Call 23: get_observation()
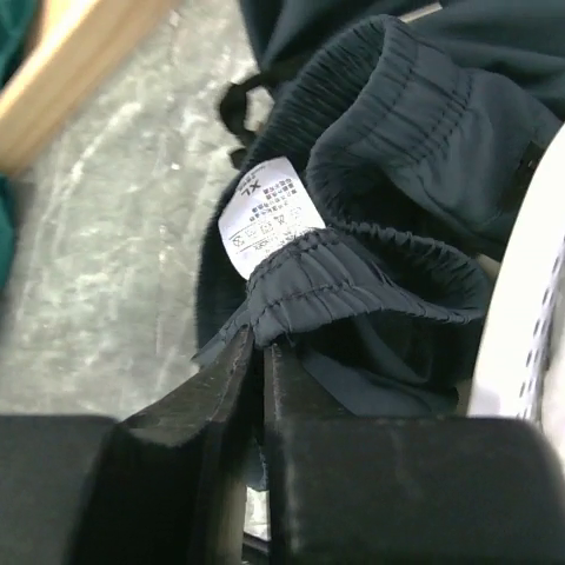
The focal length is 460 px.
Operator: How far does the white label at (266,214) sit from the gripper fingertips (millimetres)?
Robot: The fingertips are 52 millimetres from the white label at (266,214).
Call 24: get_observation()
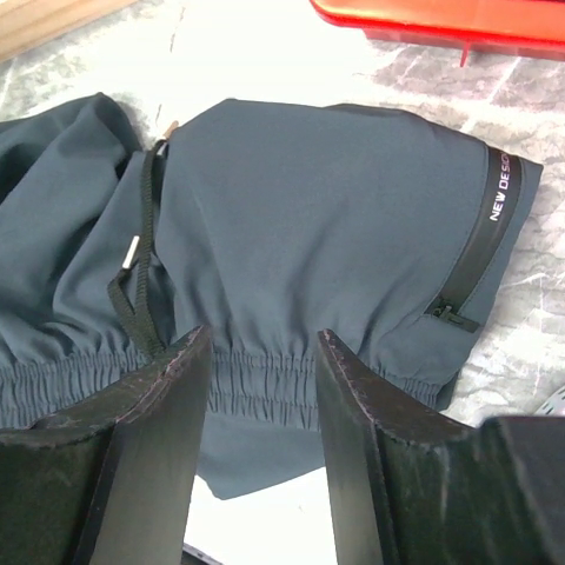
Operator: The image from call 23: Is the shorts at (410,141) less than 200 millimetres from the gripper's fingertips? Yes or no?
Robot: yes
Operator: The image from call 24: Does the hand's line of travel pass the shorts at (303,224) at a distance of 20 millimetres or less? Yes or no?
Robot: no
